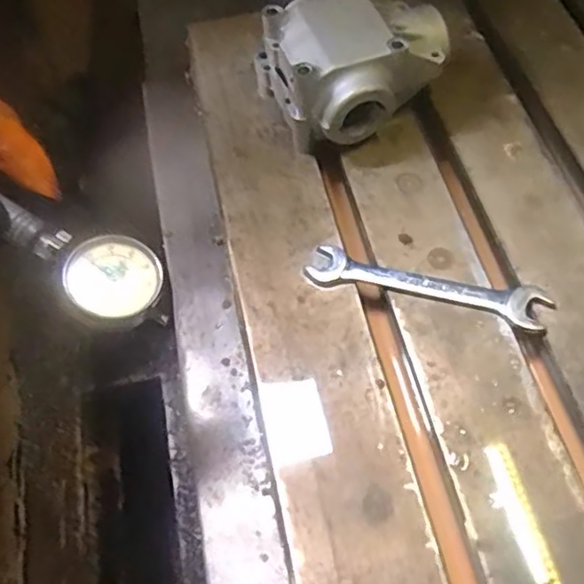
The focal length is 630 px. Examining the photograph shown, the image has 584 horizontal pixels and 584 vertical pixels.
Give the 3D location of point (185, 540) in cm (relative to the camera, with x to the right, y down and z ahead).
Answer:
(-14.3, 33.6, 89.1)

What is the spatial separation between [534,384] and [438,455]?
0.085 meters

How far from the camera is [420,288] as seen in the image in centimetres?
47.4

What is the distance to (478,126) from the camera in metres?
0.552

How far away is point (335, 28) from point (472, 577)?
41.6cm

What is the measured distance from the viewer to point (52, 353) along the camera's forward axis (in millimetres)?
997

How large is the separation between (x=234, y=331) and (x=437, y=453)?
0.215m

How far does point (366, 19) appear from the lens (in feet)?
1.697

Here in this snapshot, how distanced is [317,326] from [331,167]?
0.552 feet

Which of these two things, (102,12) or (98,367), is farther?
(102,12)

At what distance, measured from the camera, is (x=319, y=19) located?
1.710 ft

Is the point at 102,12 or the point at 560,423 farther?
the point at 102,12

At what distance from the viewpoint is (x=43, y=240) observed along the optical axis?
0.386 m

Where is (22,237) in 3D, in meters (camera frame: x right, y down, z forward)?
(-0.161, -0.033, 0.390)

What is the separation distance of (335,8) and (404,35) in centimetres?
6.3

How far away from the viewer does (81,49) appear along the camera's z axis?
139.8cm

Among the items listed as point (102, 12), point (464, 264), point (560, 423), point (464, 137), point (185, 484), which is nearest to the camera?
point (560, 423)

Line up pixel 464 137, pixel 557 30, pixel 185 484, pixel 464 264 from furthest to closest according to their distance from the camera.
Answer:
pixel 185 484, pixel 557 30, pixel 464 137, pixel 464 264

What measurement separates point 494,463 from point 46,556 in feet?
2.342

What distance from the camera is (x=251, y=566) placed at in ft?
1.514

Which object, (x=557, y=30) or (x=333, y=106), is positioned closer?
(x=333, y=106)

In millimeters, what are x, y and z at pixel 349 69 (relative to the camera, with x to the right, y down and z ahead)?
(46, -176, 491)

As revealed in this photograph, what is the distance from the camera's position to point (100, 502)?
3.114 feet
